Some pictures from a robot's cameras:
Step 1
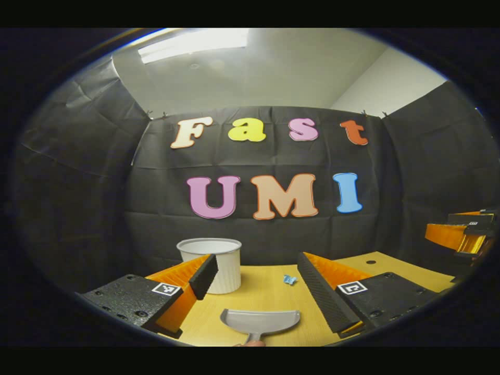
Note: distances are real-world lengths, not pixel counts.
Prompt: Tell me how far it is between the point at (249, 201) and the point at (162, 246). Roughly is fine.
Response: about 439 millimetres

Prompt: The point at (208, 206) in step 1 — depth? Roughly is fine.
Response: about 629 millimetres

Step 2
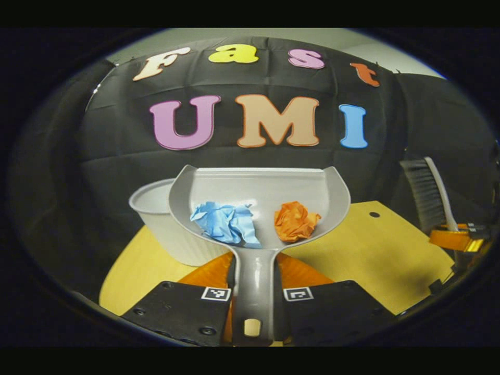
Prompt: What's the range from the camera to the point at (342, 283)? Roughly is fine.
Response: about 66 millimetres

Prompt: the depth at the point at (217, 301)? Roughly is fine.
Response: about 60 millimetres

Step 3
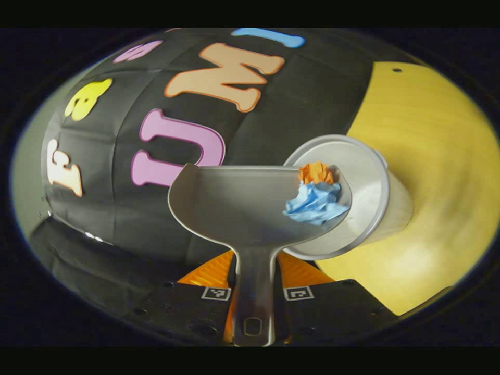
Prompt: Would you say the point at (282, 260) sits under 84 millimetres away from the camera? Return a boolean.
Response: false

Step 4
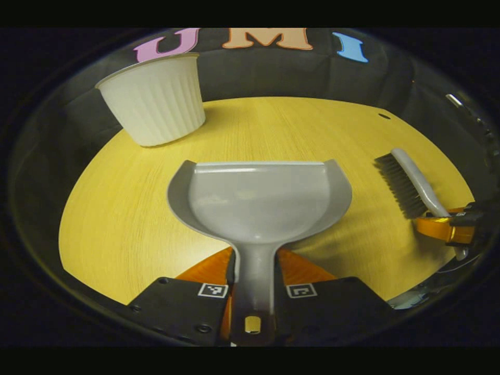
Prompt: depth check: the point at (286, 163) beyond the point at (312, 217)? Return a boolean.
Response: true

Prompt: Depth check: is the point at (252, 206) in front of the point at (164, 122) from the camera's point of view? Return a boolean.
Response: true

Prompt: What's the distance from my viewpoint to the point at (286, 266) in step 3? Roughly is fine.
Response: about 99 millimetres

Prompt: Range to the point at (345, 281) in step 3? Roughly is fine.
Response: about 66 millimetres

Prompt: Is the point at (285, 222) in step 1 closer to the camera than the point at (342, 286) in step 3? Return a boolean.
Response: false

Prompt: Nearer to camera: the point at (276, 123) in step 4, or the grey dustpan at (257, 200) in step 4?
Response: the grey dustpan at (257, 200) in step 4

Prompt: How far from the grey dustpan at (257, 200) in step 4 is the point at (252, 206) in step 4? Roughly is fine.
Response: about 9 millimetres

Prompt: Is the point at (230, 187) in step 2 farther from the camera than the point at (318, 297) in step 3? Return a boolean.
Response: true

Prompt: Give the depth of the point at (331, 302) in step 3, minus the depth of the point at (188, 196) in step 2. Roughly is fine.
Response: -123 millimetres

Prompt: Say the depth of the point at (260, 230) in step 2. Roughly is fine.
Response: about 155 millimetres

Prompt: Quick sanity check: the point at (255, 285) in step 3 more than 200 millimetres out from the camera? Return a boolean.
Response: false

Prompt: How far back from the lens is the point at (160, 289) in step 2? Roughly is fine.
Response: about 63 millimetres

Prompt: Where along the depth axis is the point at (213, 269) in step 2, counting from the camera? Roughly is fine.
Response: about 97 millimetres

